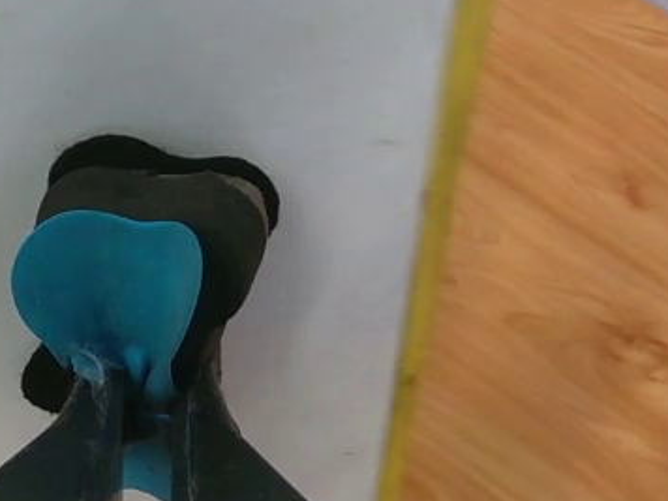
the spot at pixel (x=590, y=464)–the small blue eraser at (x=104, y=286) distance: 10.5 inches
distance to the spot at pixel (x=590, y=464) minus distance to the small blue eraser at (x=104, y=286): 8.6 inches
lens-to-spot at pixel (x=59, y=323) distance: 4.4 inches
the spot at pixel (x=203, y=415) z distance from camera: 4.3 inches
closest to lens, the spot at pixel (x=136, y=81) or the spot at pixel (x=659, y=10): The spot at pixel (x=136, y=81)
